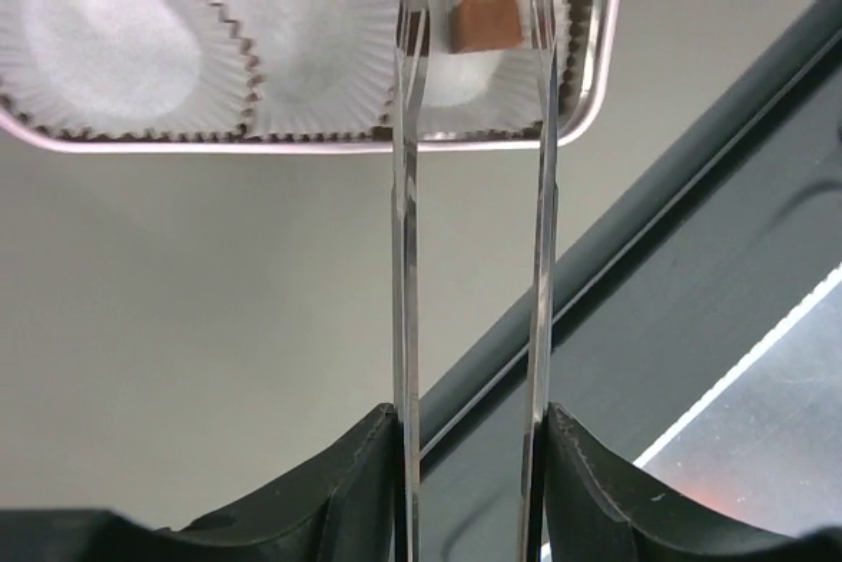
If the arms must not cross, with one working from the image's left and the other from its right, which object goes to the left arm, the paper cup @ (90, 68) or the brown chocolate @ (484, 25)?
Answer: the paper cup
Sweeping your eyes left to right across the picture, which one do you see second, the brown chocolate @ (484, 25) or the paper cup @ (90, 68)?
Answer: the brown chocolate
